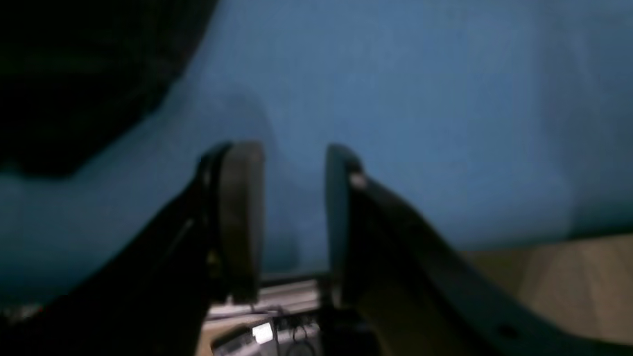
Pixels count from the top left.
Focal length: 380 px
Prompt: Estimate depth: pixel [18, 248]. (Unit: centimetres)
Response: Pixel [18, 248] is at a depth of 12.4 cm.

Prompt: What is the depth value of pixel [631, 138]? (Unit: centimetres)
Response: Pixel [631, 138] sits 24.6 cm from the camera.

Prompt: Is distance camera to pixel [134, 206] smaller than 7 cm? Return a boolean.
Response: false

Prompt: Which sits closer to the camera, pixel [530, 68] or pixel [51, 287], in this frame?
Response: For pixel [530, 68] versus pixel [51, 287], closer to the camera is pixel [51, 287].

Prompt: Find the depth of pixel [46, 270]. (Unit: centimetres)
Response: Relative to the camera, pixel [46, 270] sits at a depth of 12.7 cm.

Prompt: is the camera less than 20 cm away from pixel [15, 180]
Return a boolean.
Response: true

